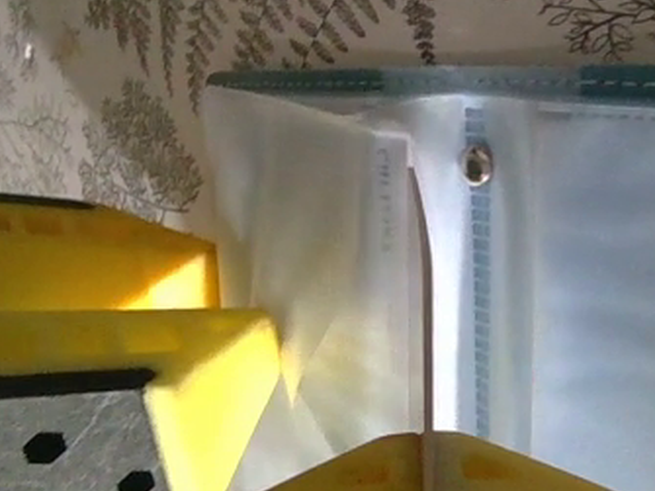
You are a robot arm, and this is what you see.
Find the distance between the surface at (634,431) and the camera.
around 10.8 cm
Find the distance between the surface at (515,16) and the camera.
around 11.5 cm
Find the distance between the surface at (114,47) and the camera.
around 22.1 cm
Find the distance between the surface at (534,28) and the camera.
around 11.2 cm
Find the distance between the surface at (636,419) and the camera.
around 10.7 cm
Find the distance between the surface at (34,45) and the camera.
around 26.7 cm
